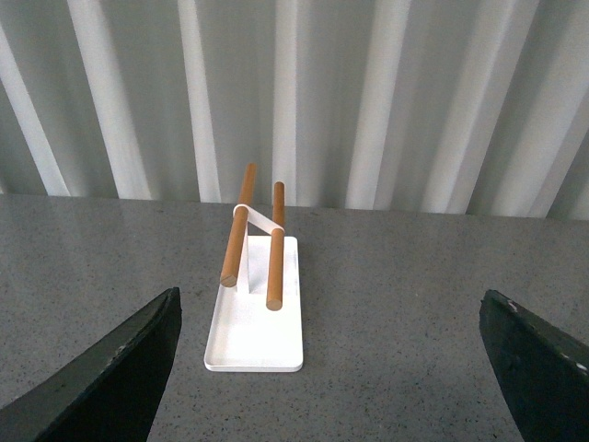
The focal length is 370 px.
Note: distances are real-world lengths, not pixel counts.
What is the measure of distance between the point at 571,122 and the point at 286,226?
1.674 ft

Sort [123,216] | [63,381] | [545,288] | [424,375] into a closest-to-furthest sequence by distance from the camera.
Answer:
[63,381]
[424,375]
[545,288]
[123,216]

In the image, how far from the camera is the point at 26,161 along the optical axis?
0.692 m

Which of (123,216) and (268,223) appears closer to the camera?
(268,223)

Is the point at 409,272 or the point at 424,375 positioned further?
the point at 409,272

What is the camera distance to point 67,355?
400 millimetres

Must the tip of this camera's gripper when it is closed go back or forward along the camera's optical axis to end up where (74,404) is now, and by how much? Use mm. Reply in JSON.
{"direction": "back", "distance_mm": 42}

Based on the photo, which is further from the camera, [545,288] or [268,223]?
[545,288]

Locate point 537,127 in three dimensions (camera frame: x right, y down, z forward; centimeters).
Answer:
(42.5, -17.2, 63.4)

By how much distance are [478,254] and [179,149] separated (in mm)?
559

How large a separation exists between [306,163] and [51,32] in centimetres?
45.7

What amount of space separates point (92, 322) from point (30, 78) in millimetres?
419

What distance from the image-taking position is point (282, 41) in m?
0.549

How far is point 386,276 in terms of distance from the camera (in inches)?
21.33

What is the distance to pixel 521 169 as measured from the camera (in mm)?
681

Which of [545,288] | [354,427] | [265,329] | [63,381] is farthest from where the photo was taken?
[545,288]

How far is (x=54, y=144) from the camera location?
647 millimetres

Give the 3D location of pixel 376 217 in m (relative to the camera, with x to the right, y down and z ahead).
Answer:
(0.157, -0.016, 0.697)

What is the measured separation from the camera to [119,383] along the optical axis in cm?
7.0

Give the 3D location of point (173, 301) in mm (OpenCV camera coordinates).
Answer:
(-31, 19, 95)

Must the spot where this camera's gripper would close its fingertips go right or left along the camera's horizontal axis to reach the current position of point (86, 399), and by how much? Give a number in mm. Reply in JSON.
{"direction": "left", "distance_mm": 44}

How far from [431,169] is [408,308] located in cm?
32.2

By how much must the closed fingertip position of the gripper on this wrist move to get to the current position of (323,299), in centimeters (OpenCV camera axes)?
(3.1, 7.7, 39.3)

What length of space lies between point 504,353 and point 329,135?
1.959 ft

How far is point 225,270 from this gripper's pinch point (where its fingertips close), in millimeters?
229

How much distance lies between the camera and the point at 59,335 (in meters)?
0.424

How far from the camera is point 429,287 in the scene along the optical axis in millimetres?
526
